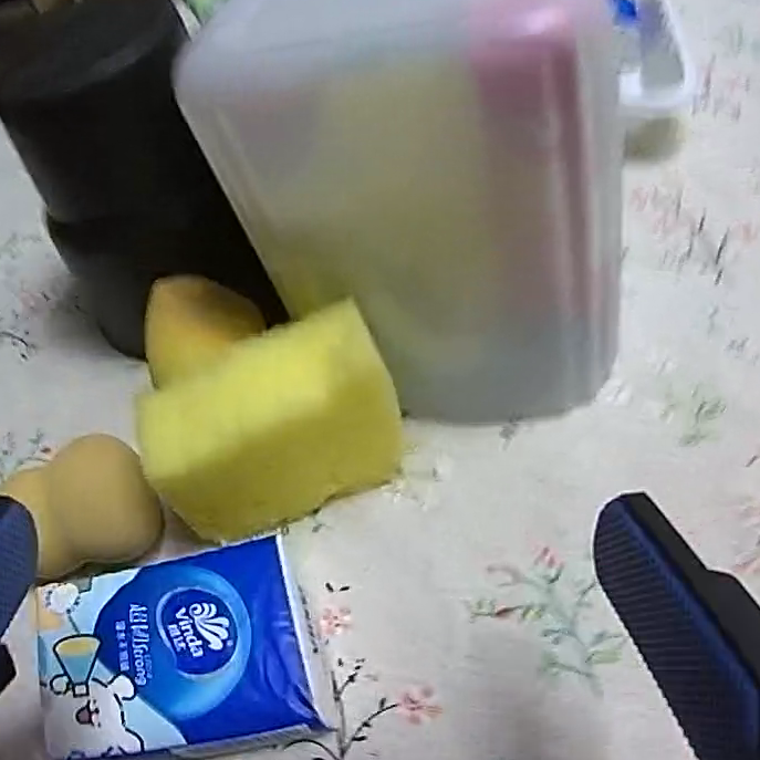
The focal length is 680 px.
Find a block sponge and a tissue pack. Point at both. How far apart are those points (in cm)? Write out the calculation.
Block sponge: pixel (273, 425), depth ≈ 15.8 cm
Tissue pack: pixel (179, 656), depth ≈ 14.8 cm
Offset in the image plane ≈ 6.2 cm
Depth offset = 15.8 - 14.8 = 1.0 cm
Distance = √(offset in the image plane² + depth offset²) = √(6.2² + 1.0²) = 6.3 cm
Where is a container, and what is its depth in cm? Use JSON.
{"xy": [423, 159], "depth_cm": 14.1}
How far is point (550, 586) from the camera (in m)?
0.163
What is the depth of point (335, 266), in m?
0.171
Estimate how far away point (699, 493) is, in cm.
16.7
